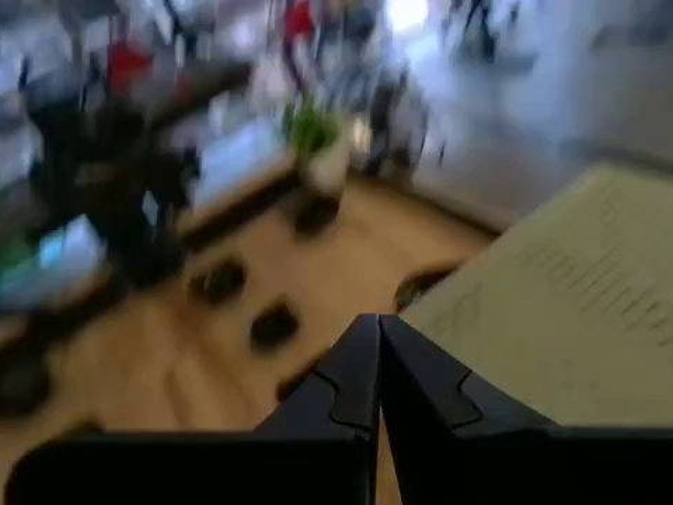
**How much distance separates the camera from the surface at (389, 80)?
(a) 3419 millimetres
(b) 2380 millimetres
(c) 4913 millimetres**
b

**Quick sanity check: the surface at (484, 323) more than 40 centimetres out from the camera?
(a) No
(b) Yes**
a

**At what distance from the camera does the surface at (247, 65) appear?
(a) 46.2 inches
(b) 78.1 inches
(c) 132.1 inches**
a

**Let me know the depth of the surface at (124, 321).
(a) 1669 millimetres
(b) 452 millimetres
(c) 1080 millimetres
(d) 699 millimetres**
d

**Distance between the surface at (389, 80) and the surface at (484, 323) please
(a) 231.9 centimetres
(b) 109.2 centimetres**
a

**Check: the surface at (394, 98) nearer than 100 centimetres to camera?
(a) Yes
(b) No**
b

